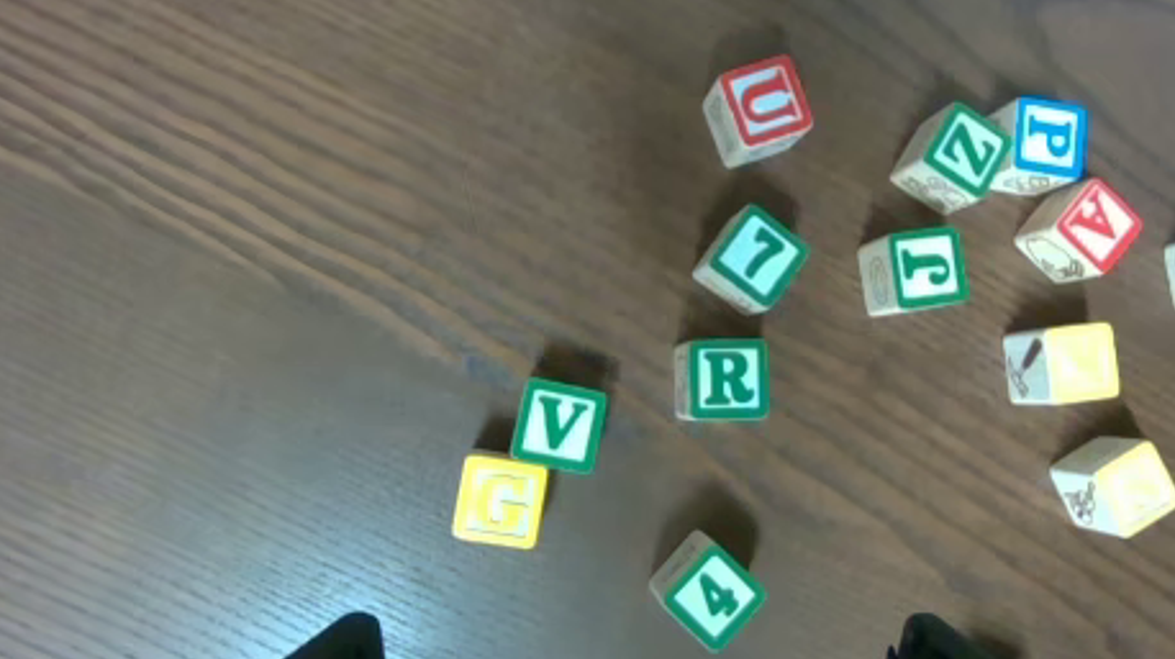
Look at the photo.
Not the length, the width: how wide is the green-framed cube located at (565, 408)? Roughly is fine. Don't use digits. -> three centimetres
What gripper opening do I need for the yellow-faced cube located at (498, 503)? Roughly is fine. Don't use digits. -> three centimetres
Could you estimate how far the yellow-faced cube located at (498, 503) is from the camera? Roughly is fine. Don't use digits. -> thirty centimetres
